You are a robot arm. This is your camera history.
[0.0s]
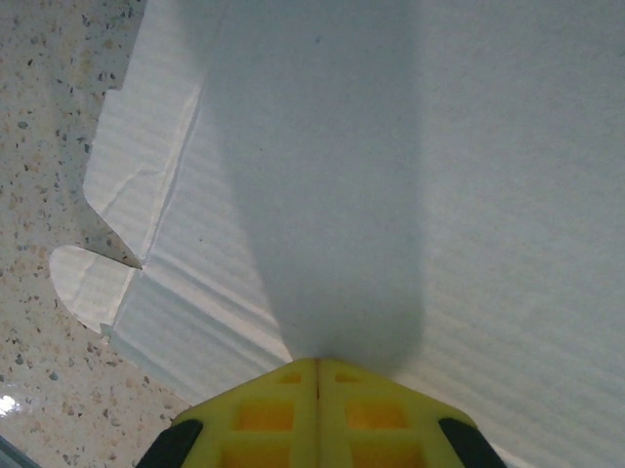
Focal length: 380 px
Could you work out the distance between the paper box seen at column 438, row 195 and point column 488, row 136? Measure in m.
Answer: 0.016 m.
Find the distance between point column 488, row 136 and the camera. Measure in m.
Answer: 0.080 m.
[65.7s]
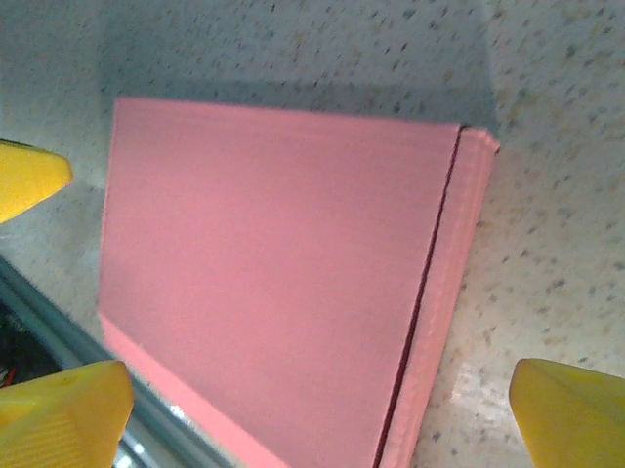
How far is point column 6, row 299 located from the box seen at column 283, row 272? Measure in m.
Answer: 0.441 m.
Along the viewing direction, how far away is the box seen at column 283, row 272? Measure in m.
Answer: 0.143 m.
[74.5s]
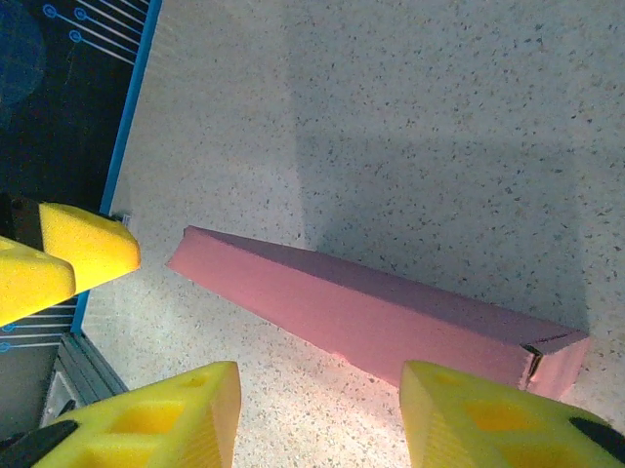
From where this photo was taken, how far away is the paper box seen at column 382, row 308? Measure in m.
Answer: 0.140 m.
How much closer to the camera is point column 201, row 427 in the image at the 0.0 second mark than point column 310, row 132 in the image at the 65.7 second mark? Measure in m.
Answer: 0.073 m.
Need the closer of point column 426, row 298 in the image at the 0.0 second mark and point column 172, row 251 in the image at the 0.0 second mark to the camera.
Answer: Point column 426, row 298 in the image at the 0.0 second mark.
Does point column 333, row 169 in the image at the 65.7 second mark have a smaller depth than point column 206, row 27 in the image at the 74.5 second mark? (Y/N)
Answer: Y.
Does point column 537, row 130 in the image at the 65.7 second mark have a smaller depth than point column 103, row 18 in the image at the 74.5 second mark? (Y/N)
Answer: Y.
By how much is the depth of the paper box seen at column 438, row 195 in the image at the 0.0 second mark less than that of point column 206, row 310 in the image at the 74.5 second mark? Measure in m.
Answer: 0.341 m.
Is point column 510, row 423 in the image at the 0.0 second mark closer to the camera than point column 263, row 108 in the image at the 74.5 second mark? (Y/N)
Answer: Y.
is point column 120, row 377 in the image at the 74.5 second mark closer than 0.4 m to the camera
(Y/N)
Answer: N.
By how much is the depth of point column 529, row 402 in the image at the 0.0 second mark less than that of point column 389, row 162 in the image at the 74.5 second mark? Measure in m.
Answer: 0.217 m.
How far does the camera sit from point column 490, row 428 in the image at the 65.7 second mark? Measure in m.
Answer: 0.128 m.
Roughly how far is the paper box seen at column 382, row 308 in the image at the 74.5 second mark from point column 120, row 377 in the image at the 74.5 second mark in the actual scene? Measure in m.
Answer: 0.528 m.
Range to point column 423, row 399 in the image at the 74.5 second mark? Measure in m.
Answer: 0.075 m.
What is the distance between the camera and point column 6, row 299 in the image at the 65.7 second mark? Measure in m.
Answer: 0.425 m.
